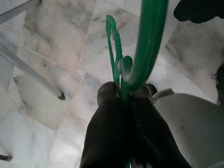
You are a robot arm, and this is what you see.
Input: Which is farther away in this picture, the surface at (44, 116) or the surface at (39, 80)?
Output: surface at (44, 116)
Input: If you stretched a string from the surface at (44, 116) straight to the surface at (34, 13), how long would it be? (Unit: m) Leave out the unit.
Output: 0.475
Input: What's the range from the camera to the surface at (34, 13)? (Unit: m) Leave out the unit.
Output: 0.616
